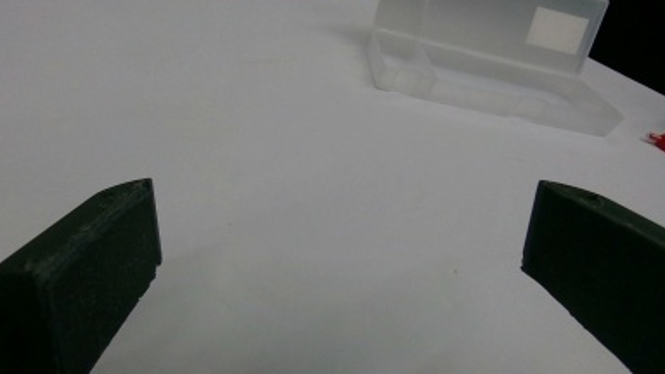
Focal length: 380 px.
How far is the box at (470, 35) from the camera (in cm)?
38.2
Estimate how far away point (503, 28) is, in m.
0.355
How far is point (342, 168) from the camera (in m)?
0.218
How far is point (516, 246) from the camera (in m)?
0.197
